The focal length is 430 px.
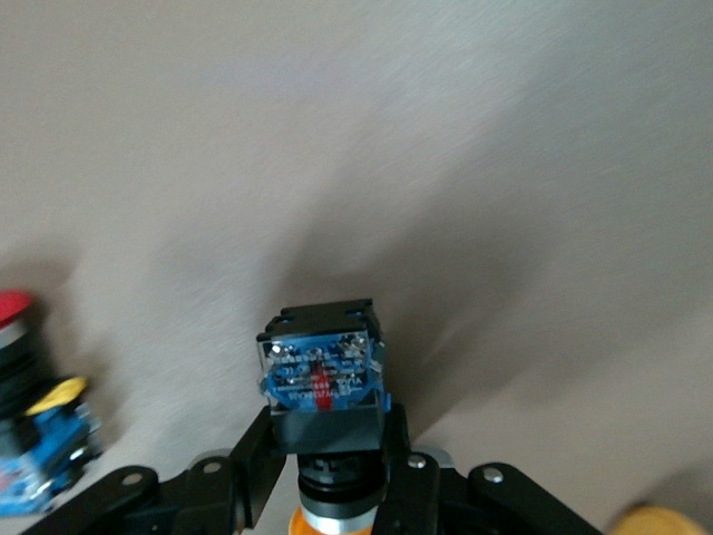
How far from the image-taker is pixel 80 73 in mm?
139

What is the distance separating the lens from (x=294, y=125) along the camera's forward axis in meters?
0.136

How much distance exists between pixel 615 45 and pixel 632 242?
0.058 m

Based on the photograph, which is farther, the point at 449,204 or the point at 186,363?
the point at 186,363

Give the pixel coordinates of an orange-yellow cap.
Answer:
(331, 524)

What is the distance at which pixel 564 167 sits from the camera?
130 millimetres

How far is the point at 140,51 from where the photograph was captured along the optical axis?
0.443 feet

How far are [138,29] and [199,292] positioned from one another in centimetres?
8.6

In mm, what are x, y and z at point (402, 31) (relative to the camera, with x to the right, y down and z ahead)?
(13, -70, 126)

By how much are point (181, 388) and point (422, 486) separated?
10.3 centimetres

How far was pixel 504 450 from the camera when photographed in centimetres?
15.7

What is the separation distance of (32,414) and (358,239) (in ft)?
0.405

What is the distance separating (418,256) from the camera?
0.142m

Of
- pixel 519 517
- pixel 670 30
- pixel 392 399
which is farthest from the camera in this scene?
pixel 392 399

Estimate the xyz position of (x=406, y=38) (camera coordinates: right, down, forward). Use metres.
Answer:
(0.014, -0.068, 0.126)

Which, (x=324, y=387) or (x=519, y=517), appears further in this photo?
(x=324, y=387)

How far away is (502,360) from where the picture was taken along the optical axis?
0.148 meters

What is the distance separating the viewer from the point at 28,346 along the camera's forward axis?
0.147 metres
